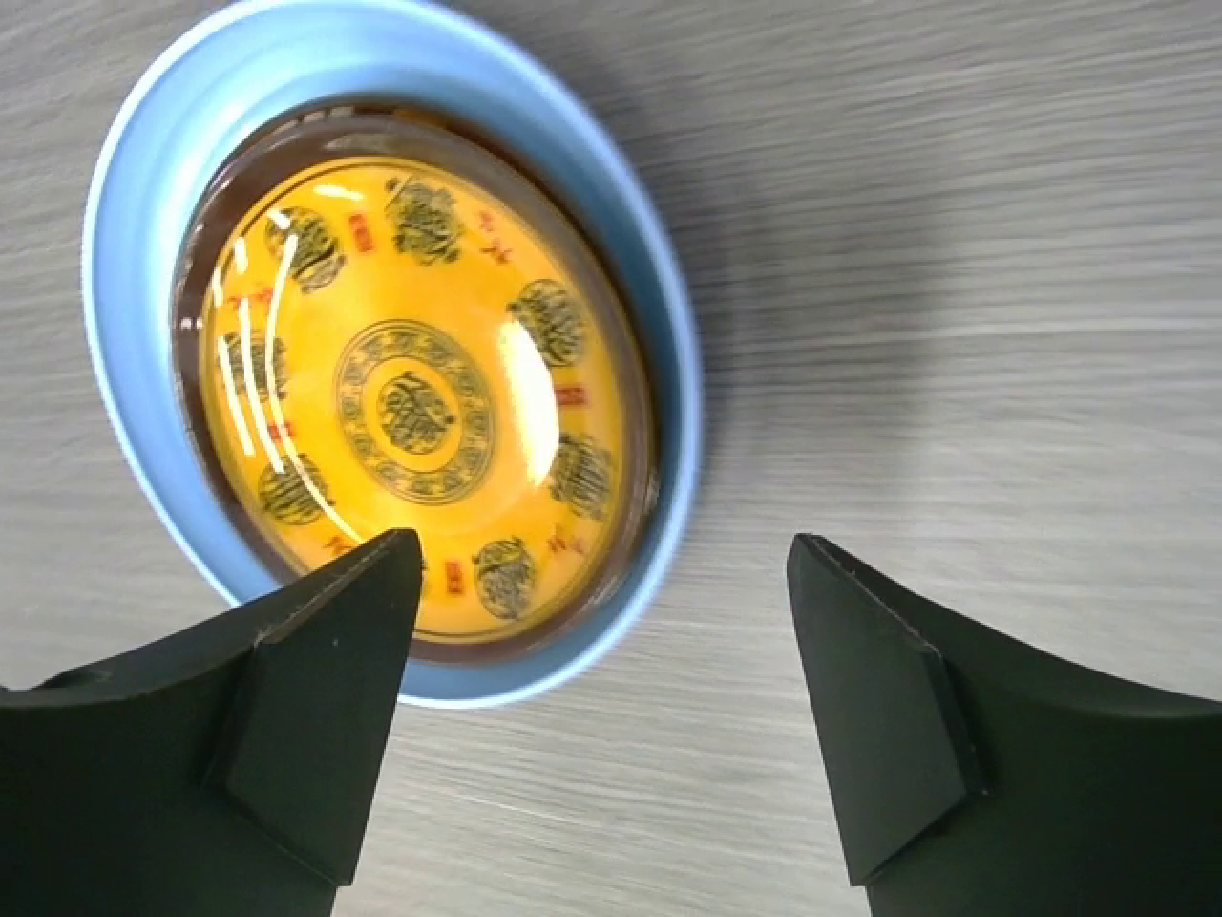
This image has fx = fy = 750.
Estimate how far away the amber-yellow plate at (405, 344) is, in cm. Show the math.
Physical size ≈ 15.3 cm
Edges: (253, 143), (570, 620)
Apparent size = √((570 - 253)² + (620 - 143)²) = 573 px
Distance = focal length · physical size / apparent size = 750 · 15.3 / 573 = 20.0 cm
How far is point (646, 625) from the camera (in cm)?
22.8
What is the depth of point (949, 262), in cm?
16.7
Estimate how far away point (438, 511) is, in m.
0.221
